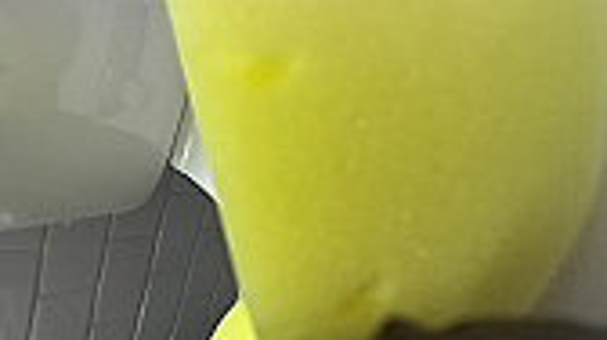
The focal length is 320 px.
**Depth estimate for the surface at 74,88, please. Reply in plain English.**
Looks like 259 millimeters.

**Give me the depth of the surface at 59,106. Reply in plain English.**
Depth: 257 millimeters.

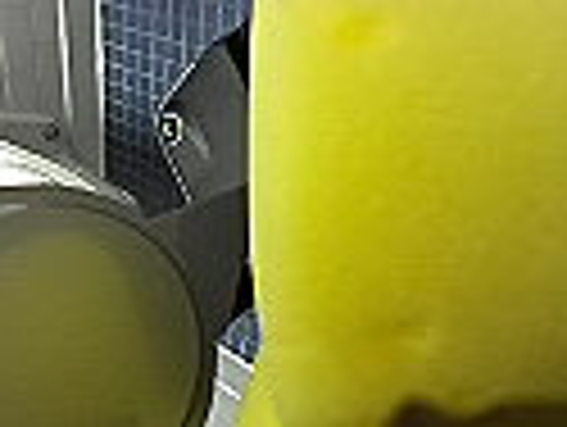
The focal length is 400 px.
**Depth estimate for the surface at 120,102, please. Reply in plain English.**
Looks like 1153 millimeters.

**Give me the depth of the surface at 219,74. Reply in plain English.**
Depth: 608 millimeters.

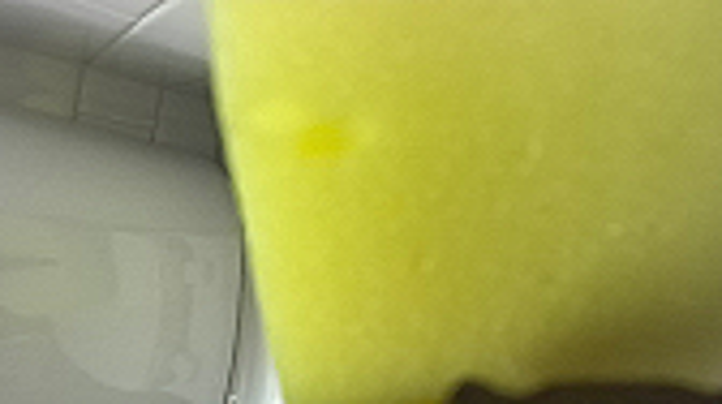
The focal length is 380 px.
**Depth estimate for the glossy white lid located at 118,268, please. Reply in plain English.**
Looks like 312 millimeters.

**Give me the depth of the surface at 83,247. Reply in plain English.**
Depth: 299 millimeters.

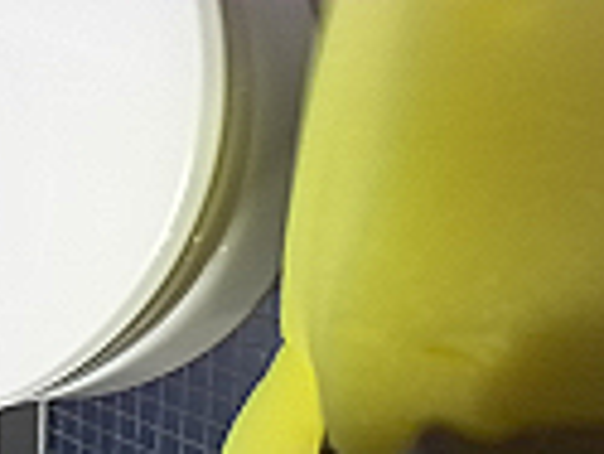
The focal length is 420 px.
**Depth estimate for the dark blue mosaic floor located at 176,403, please. Reply in plain English.**
Looks like 743 millimeters.

**Give me the depth of the surface at 263,364. Reply in plain English.**
Depth: 663 millimeters.

